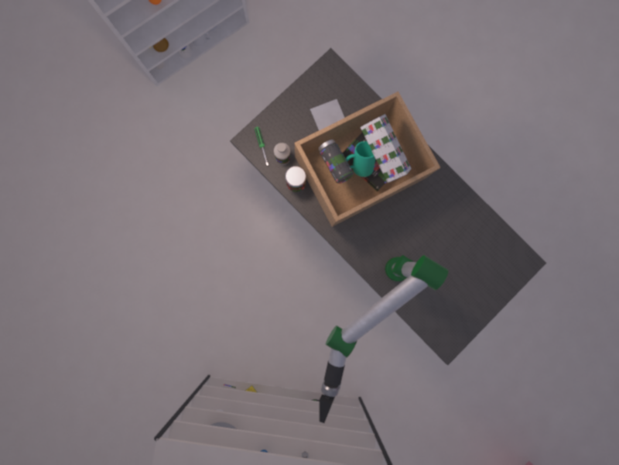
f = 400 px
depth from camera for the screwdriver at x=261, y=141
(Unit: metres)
1.50 meters
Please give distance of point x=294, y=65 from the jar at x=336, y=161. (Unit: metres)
1.24 meters
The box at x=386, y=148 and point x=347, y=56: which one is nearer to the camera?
the box at x=386, y=148
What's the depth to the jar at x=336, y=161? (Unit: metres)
1.35 meters
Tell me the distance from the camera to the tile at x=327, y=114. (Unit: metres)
1.53 meters
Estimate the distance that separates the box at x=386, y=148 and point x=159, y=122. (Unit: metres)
1.53 meters
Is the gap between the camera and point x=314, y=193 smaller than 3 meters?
yes
